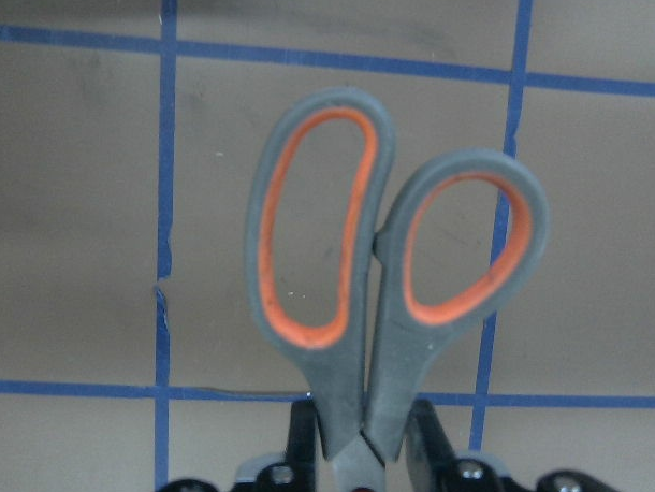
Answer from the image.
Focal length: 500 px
[request] What's the depth to point (x=190, y=237)?
(1) 143.2 cm
(2) 34.4 cm
(3) 70.2 cm
[reply] 2
[request] Q: distance between point (x=273, y=326) and point (x=83, y=422)?
(1) 29.0 cm
(2) 8.0 cm
(3) 15.2 cm
[reply] 1
[request] Nearer to camera: point (x=273, y=326), or point (x=83, y=422)?
(1) point (x=83, y=422)
(2) point (x=273, y=326)
[reply] 2
[request] Given 70 cm, is point (x=444, y=120) nearer the camera than that?
(1) No
(2) Yes
[reply] 2
[request] How far into the scene is point (x=134, y=204), counting from the camera?
(1) 110.4 cm
(2) 33.8 cm
(3) 61.1 cm
(4) 18.7 cm
[reply] 2
[request] distance camera point (x=255, y=54)
(1) 32.9 cm
(2) 13.8 cm
(3) 21.4 cm
(4) 50.8 cm
[reply] 1
